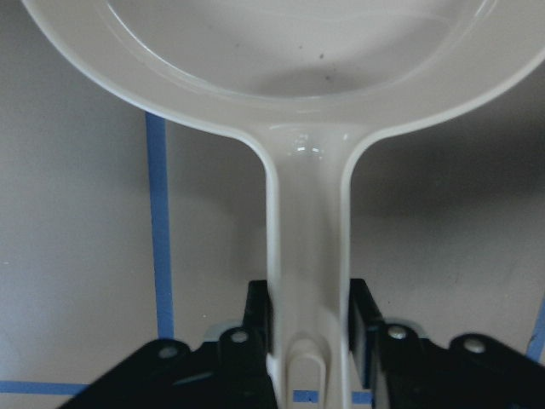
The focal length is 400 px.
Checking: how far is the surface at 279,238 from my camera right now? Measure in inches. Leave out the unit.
6.2
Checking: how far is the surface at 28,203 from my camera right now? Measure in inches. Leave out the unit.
8.6
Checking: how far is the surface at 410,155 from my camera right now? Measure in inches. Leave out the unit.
8.4
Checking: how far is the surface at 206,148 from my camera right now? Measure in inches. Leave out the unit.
8.3
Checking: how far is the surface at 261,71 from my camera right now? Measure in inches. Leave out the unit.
7.6
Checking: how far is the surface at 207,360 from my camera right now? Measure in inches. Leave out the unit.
4.1
